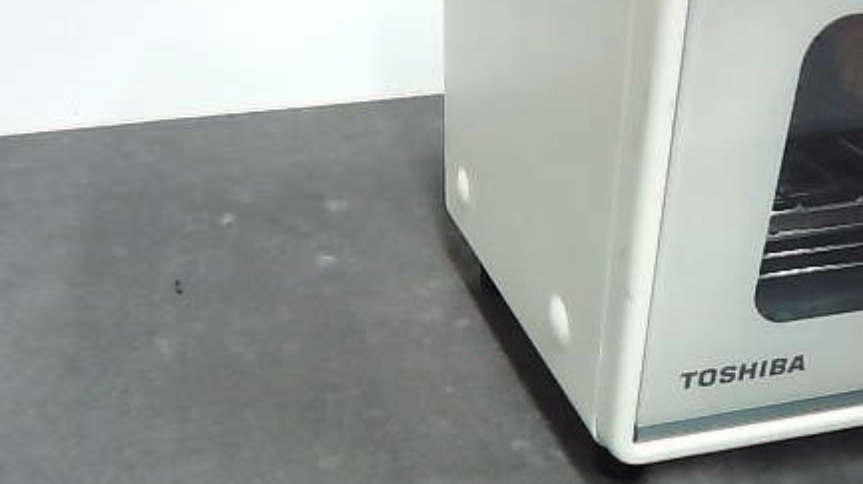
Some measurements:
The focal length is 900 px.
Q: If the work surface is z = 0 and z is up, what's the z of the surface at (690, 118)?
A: Its height is 13.7 cm.
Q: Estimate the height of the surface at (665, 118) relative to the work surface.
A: It's 13.8 cm up.
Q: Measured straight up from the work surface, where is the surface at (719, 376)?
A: It's 5.3 cm up.
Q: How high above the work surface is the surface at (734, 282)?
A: It's 8.7 cm up.
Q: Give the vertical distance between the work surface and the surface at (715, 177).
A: It's 12.0 cm up.
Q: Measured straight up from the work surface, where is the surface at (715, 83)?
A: Its height is 14.5 cm.
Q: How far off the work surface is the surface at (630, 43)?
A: Its height is 15.4 cm.
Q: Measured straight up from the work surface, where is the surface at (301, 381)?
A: It's 0.0 cm up.
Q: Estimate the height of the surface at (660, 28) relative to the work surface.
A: It's 15.9 cm up.
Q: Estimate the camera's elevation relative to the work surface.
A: The camera is at 20.9 cm.
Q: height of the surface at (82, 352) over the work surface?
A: It's 0.0 cm up.
